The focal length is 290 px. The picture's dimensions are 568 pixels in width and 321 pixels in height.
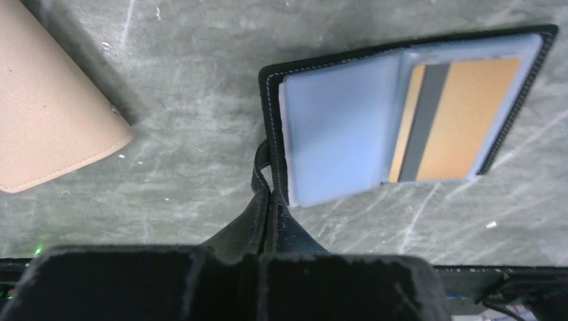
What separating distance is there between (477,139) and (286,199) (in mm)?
127

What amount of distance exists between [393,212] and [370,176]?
6.8 centimetres

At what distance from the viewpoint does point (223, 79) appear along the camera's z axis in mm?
152

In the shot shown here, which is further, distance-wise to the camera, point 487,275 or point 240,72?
point 487,275

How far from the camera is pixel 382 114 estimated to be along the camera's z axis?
0.166 m

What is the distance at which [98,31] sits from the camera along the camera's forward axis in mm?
130

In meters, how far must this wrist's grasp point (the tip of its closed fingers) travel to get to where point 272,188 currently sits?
0.048

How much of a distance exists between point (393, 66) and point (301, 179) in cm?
8.5

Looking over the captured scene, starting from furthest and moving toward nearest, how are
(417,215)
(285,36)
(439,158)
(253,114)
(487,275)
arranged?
(487,275), (417,215), (439,158), (253,114), (285,36)

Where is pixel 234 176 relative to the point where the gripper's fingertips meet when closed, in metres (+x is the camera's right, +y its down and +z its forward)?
(-0.027, -0.007, 0.049)

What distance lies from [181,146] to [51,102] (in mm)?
66

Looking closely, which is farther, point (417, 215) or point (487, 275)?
point (487, 275)

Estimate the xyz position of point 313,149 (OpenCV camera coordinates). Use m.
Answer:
(0.018, -0.008, 0.173)

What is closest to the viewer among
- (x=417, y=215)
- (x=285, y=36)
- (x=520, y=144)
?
(x=285, y=36)

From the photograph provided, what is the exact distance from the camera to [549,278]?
367 mm

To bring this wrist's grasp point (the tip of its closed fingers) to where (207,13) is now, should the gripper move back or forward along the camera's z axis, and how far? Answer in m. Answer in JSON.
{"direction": "back", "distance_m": 0.019}

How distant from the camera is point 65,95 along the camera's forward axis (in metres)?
0.126

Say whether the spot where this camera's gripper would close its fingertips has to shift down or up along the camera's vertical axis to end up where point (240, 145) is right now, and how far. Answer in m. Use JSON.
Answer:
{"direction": "up", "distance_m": 0.028}

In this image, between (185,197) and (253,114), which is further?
(185,197)

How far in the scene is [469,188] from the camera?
236mm

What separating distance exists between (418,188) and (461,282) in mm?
213

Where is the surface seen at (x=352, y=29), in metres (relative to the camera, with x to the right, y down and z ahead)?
(0.034, -0.066, 0.143)

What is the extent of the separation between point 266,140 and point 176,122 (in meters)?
0.053

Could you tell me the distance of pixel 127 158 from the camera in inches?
6.98

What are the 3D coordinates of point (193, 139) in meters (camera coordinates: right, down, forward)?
(-0.054, -0.014, 0.174)

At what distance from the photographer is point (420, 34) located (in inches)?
5.83

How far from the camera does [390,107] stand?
163mm
